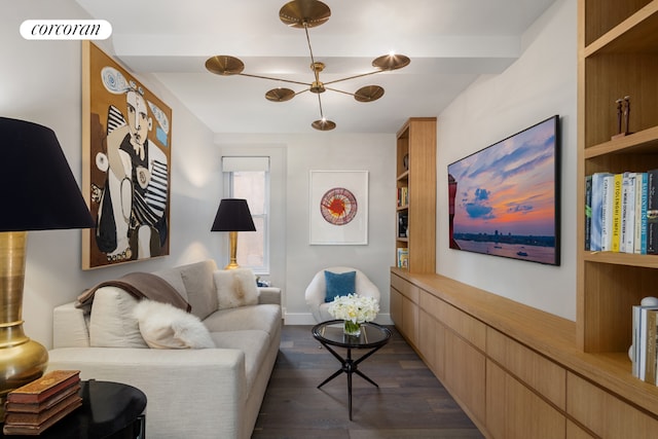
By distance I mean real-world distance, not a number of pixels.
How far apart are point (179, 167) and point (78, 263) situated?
5.47ft

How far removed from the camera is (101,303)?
1.75 meters

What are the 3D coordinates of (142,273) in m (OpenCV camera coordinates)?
(-1.21, 0.35, 2.16)

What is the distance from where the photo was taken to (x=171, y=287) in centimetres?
232

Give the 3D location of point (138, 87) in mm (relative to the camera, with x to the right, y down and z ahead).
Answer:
(-1450, -1000, 2527)

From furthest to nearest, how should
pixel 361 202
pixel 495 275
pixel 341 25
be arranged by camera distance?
pixel 361 202 > pixel 495 275 > pixel 341 25

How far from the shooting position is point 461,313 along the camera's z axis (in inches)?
93.6

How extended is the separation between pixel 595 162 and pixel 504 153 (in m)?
1.11

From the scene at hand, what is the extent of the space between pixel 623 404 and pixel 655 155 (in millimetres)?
952

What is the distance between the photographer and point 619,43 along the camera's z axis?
1270 mm

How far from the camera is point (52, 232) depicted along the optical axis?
1762mm

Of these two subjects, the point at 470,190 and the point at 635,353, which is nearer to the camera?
the point at 635,353

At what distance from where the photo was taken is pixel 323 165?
185 inches

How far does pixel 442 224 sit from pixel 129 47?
3.25 metres

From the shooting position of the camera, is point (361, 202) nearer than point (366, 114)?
No

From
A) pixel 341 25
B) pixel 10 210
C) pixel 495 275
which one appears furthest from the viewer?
pixel 495 275

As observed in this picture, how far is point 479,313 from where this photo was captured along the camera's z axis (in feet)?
6.86

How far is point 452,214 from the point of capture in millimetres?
3314

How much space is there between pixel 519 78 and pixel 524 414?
2093mm

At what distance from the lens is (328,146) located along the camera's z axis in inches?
186

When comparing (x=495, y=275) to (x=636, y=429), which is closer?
(x=636, y=429)

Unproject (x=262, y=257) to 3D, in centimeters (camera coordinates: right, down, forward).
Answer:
(-97, 56, 488)

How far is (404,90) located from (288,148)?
2010 millimetres
